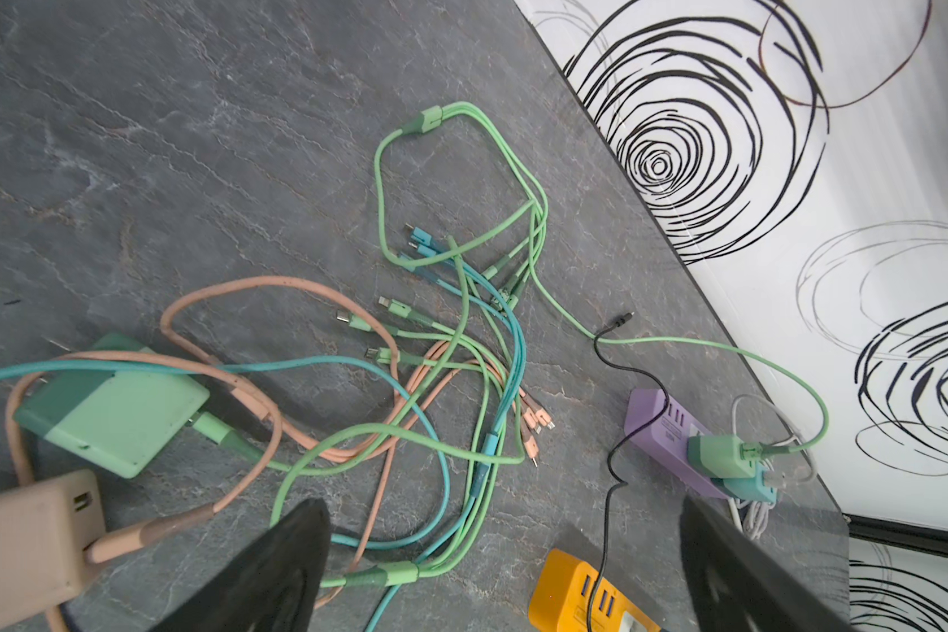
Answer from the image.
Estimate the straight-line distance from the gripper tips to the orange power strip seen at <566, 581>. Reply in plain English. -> From the fingertips, the distance to the orange power strip seen at <566, 581> comes to 229 mm.
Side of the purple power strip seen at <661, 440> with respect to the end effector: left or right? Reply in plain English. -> The lateral correction needed for the purple power strip seen at <661, 440> is to the right.
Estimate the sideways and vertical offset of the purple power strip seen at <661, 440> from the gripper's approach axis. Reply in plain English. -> The in-plane displacement from the gripper axis to the purple power strip seen at <661, 440> amounts to 151 mm right and 185 mm down.
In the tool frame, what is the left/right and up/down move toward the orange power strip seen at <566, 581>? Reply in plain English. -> The in-plane displacement from the gripper axis to the orange power strip seen at <566, 581> amounts to 47 mm right and 203 mm down.
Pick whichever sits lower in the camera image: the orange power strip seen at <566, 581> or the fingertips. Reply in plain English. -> In the camera image, the orange power strip seen at <566, 581> appears lower than the fingertips.
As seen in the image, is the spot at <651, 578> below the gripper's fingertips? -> Yes.
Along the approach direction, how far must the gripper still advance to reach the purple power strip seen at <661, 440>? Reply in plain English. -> In the gripper's forward direction, the gap from the tips to the purple power strip seen at <661, 440> measures 201 mm.
